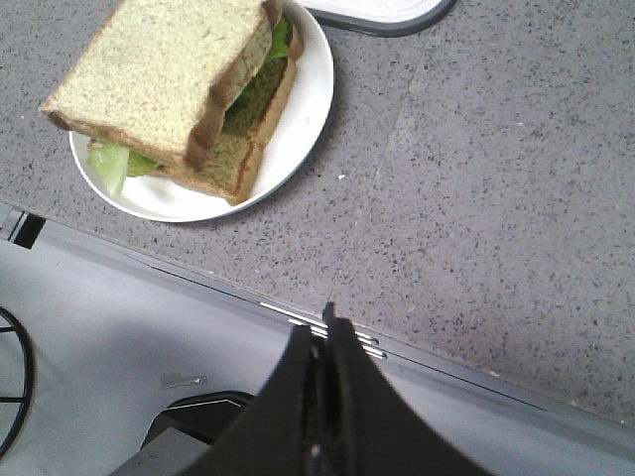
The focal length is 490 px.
Input: What's the distance from my viewpoint to the surface at x=87, y=318? I need it in m. Answer in JSON.
Output: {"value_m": 1.211}
Input: What's the distance from my viewpoint to the surface at x=394, y=34? I need it in m. Answer in JSON.
Output: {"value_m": 0.335}
Input: What's the distance from my viewpoint to the surface at x=398, y=244? I need it in m. Answer in JSON.
Output: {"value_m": 0.289}
Input: What's the distance from my viewpoint to the surface at x=474, y=158? I need it in m. Answer in JSON.
Output: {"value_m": 0.299}
Input: What's the distance from my viewpoint to the surface at x=186, y=202? I need it in m. Answer in JSON.
Output: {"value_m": 0.318}
Input: What's the distance from my viewpoint to the surface at x=182, y=320? I need it in m. Answer in JSON.
Output: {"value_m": 1.166}
